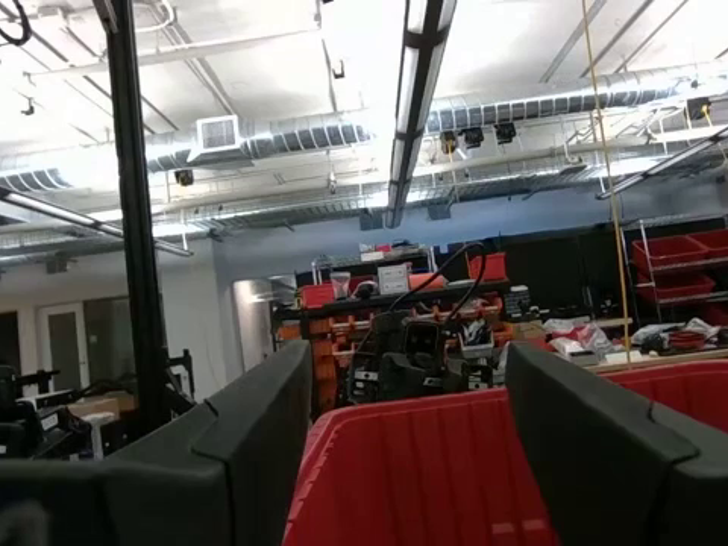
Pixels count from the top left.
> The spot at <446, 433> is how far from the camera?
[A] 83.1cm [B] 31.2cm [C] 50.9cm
[C]
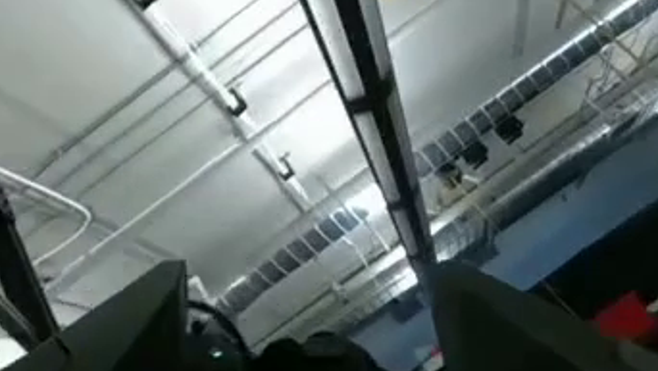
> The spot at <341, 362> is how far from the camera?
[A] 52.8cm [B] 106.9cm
[A]
